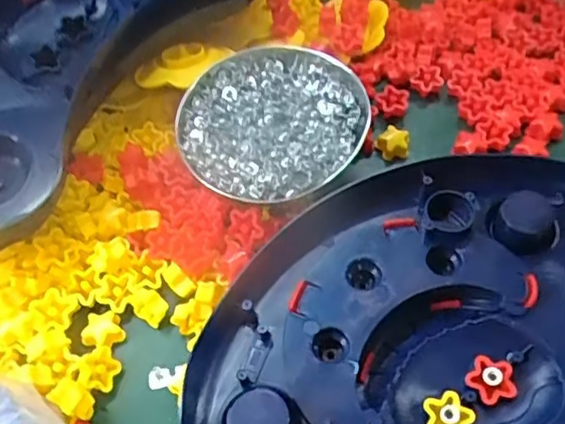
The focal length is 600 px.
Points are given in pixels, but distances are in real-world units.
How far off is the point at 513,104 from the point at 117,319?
1.075 feet

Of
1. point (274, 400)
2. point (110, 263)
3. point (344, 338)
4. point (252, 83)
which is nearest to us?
point (274, 400)

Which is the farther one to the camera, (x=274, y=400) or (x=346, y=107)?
(x=346, y=107)

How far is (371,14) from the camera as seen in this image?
47.5 centimetres

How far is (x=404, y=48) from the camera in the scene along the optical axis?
0.474 m

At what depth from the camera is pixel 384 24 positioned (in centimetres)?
47.8

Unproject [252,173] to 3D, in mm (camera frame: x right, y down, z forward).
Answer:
(-20, -25, 386)

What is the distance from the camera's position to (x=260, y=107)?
418 millimetres

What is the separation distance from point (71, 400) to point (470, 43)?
0.388 metres

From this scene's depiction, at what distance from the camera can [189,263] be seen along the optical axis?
381 millimetres

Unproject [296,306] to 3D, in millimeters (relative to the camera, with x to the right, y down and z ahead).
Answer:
(8, 56, 353)

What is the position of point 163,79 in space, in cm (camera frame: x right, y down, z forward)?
(-8.6, -9.6, 43.0)

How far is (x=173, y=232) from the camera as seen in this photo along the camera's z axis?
0.391 metres

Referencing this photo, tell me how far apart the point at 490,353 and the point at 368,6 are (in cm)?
28.5

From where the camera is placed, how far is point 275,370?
337mm

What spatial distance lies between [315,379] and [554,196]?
0.194m

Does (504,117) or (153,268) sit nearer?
(153,268)

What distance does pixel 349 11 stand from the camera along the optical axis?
1.558 ft

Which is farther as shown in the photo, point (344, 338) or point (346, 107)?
point (346, 107)

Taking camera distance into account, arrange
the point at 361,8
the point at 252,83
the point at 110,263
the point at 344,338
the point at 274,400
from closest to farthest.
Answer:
the point at 274,400
the point at 344,338
the point at 110,263
the point at 252,83
the point at 361,8

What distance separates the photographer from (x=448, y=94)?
1.527 ft

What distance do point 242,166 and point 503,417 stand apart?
215 mm

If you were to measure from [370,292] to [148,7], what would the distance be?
0.289 m
